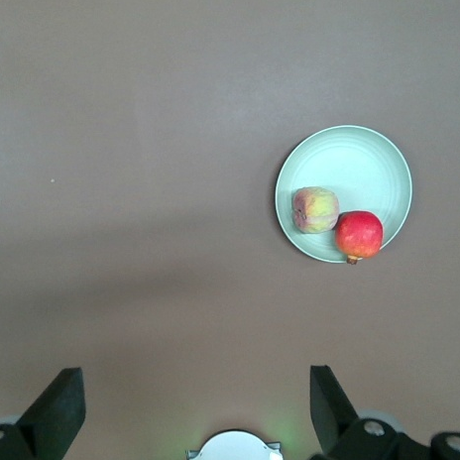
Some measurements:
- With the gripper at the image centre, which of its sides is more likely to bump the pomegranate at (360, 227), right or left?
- right
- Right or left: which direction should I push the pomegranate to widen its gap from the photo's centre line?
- right
